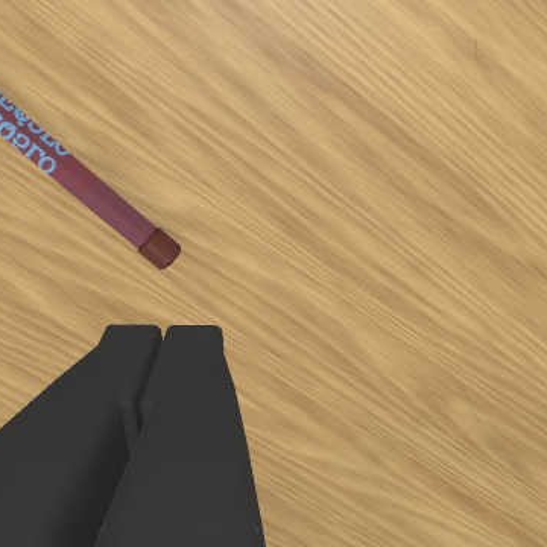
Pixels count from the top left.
Depth-wise, along the approach, the pencil located at (25, 134) lies in front of the fingers by 6.6 centimetres.
Distance from the fingertips to pixel (404, 67): 9.4 centimetres.
In the left-right direction, the pencil located at (25, 134) is displaced from the claw by 4.7 centimetres left.
In the wrist view, the vertical jog that puts the tool tip in line with the pencil located at (25, 134) is 1.7 centimetres up.
